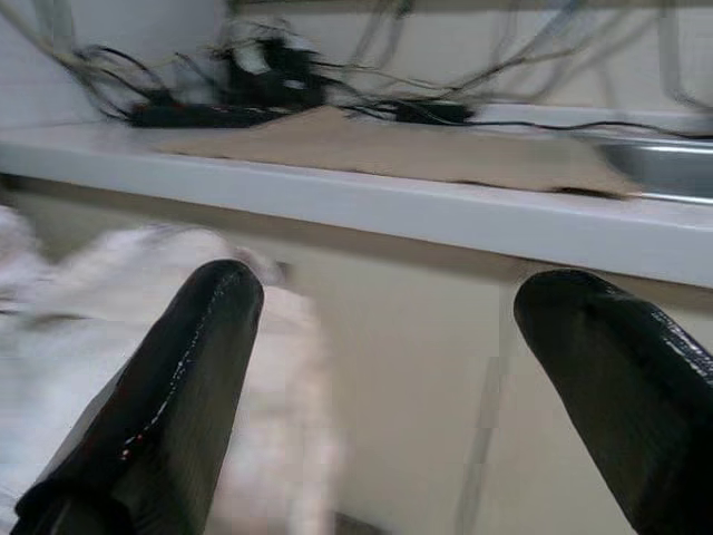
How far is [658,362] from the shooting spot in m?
0.065

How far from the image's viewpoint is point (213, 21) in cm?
82.0

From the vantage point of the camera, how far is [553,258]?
0.272 metres

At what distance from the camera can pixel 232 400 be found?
0.088 metres

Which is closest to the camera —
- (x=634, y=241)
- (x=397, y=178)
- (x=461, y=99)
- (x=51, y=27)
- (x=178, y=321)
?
(x=178, y=321)

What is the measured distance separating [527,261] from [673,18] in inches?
21.68

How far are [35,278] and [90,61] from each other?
41.1 cm

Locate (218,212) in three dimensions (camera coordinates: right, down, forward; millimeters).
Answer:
(-109, -42, 361)

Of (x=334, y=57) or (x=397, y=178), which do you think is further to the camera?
(x=334, y=57)

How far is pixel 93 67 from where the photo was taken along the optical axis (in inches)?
25.14

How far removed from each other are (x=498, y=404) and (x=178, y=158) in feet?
1.064

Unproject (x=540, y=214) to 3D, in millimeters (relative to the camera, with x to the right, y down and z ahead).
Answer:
(113, -30, 272)

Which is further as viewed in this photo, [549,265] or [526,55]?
[526,55]

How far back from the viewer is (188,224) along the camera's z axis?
0.380 metres

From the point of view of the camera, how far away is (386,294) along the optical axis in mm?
328

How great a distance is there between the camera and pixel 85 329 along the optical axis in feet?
0.609

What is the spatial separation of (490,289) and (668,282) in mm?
98

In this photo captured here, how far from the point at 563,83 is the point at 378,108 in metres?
0.282

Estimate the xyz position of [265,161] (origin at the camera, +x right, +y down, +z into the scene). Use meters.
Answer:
(-0.075, -0.087, 0.378)

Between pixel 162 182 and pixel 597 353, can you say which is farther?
pixel 162 182

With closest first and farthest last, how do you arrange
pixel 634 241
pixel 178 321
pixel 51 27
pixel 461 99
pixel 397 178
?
pixel 178 321 → pixel 634 241 → pixel 397 178 → pixel 51 27 → pixel 461 99

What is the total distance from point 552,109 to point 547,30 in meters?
0.112

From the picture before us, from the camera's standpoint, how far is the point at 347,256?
12.90 inches
